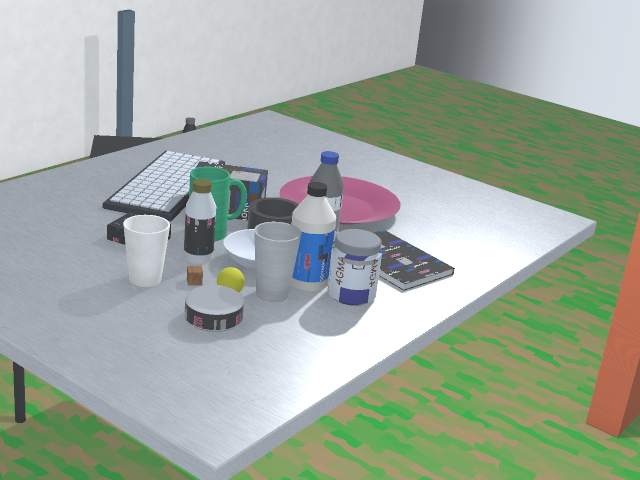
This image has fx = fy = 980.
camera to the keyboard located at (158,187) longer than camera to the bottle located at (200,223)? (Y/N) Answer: Y
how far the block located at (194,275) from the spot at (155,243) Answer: I get 0.09 m.
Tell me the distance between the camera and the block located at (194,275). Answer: 1.51 m from the camera.
